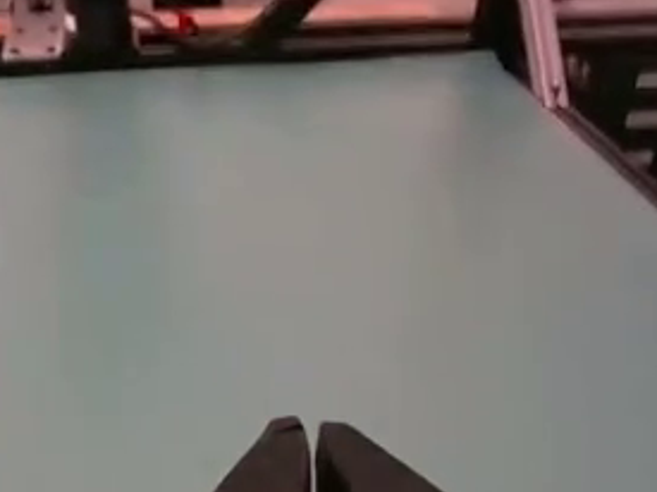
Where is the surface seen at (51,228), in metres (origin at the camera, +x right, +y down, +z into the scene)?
(-0.171, -0.011, 0.464)

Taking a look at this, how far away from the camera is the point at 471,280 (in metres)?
0.453

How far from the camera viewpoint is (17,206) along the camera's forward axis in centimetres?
48.2

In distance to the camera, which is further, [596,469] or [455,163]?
[455,163]

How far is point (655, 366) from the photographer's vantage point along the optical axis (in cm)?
40.4

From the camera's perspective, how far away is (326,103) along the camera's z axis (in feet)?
2.108

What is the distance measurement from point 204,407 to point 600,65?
60.2cm

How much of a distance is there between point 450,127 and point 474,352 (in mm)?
261

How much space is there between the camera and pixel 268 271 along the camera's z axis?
0.444 m

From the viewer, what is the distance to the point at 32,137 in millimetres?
562

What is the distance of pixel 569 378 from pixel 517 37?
42.6 cm

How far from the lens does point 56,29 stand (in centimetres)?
69.1

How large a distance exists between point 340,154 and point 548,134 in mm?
167

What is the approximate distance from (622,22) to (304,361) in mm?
583

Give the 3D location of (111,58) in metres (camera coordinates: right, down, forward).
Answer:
(-0.192, -0.164, 0.678)

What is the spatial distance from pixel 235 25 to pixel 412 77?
0.172 m

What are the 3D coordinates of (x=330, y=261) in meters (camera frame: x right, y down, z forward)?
(0.000, 0.010, 0.458)

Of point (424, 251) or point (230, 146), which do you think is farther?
point (230, 146)

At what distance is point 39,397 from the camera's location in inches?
13.66

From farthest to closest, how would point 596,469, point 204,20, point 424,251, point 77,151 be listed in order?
point 204,20
point 77,151
point 424,251
point 596,469

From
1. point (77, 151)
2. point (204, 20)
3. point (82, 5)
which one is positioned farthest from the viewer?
point (204, 20)

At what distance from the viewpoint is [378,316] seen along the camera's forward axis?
41.9 centimetres

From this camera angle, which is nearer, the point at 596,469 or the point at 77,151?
the point at 596,469
